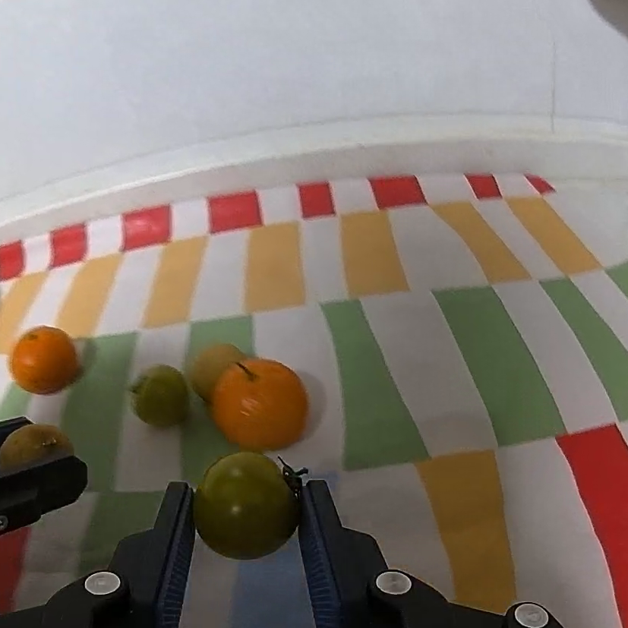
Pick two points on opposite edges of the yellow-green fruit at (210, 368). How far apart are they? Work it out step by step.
Real size ≈ 2.8 cm
Endpoints: (194, 389), (231, 344)
Apparent size = √((231 − 194)² + (389 − 344)²) = 58 px
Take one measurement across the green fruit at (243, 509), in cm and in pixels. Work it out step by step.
Real size ≈ 2.7 cm
Endpoints: (218, 460), (267, 554)
Apparent size = √((267 − 218)² + (554 − 460)²) = 106 px
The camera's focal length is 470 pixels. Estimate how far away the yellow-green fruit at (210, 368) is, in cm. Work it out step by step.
Depth = focal length × real size / apparent size = 470 × 2.8 / 58 = 22.7 cm
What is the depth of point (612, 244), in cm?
26.0
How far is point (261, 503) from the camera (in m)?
0.108
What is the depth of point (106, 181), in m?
0.373
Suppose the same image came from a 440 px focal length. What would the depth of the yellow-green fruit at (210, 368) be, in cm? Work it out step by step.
Depth = focal length × real size / apparent size = 440 × 2.8 / 58 = 21.2 cm
